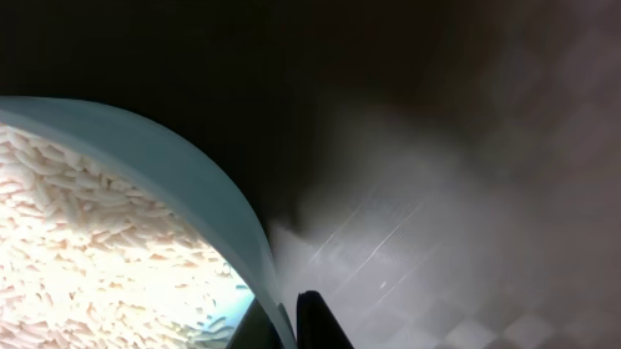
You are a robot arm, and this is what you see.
How far does pixel 620,125 lie from the point of view of this shot? No need to be exact.
It's 10 centimeters away.

How far does pixel 302,178 lie from the point of view of this shot? No need to be exact.
It's 11 centimeters away.

How far does pixel 434,76 lie from the point of view of this shot? No need to be exact.
It's 10 centimeters away.

How far does pixel 28,334 lie from the point of view of this shot? No need to be exact.
It's 12 centimeters away.

How far does pixel 1,228 lie from the point of view of this shot? No need to be exact.
It's 11 centimeters away.

How far does pixel 21,19 lie from the point of view of this shot? No need to be exact.
It's 9 centimeters away.

